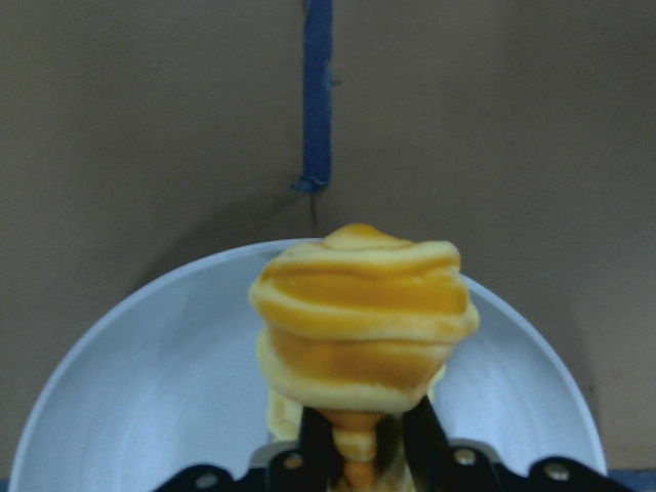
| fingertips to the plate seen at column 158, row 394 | 0.080 metres. |
